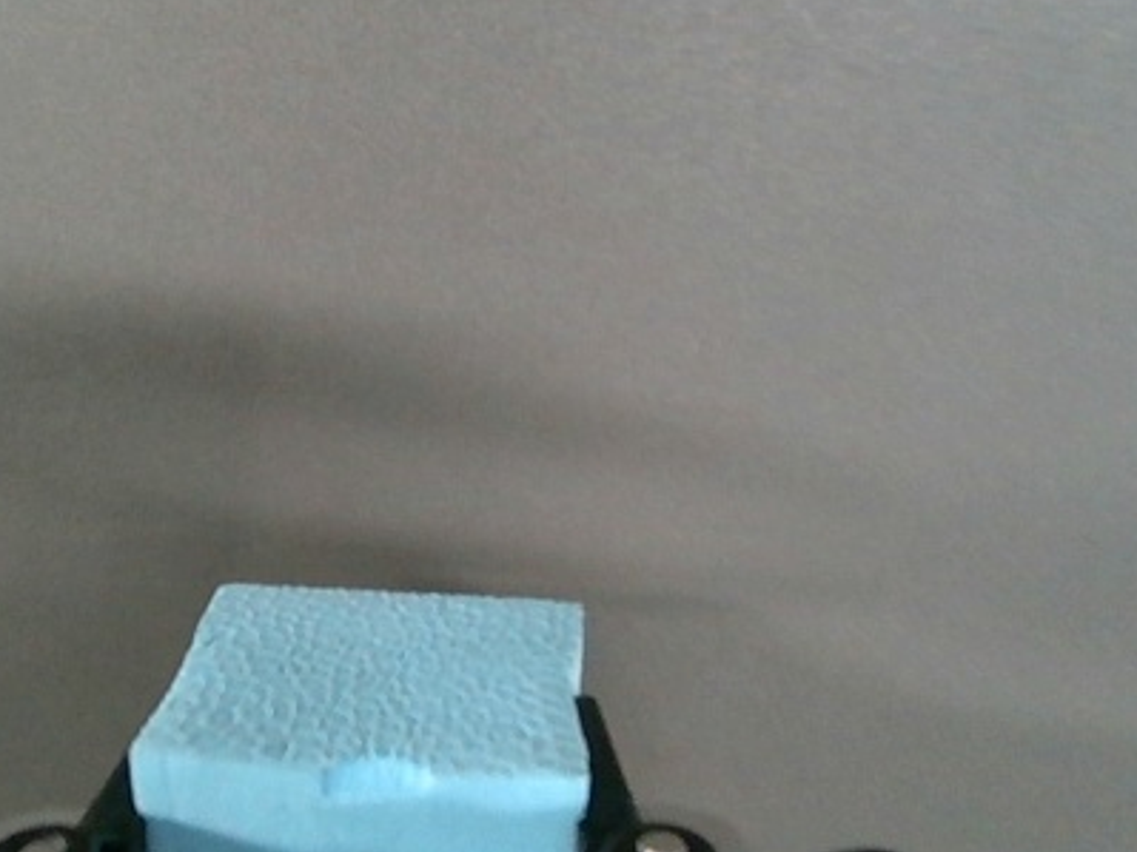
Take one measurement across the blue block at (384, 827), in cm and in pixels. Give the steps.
Real span ≈ 4.9 cm
Endpoints: (150, 821), (577, 833)
Apparent span = √((577 − 150)² + (833 − 821)²) = 427 px
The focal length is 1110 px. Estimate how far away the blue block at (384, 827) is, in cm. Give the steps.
Distance = focal length × real span / apparent span = 1110 × 4.9 / 427 = 12.7 cm
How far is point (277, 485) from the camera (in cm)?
21.9
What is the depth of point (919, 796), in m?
0.225
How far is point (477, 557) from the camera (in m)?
0.220
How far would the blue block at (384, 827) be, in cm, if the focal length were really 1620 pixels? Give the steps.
Distance = focal length × real span / apparent span = 1620 × 4.9 / 427 = 18.6 cm
